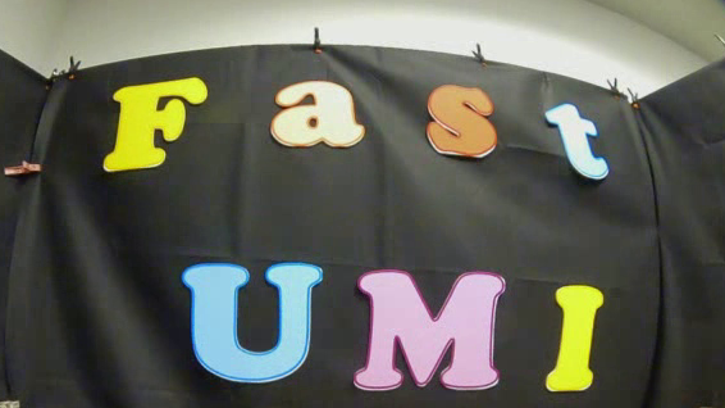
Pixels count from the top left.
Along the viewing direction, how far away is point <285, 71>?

~110.8 cm

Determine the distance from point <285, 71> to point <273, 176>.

~37.8 cm

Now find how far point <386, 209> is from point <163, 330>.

~62.1 cm

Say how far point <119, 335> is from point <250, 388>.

~34.9 cm

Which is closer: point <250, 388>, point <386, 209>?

point <250, 388>

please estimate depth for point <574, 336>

~92.0 cm

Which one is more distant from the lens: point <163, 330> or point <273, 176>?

point <273, 176>

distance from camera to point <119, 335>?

~78.3 cm

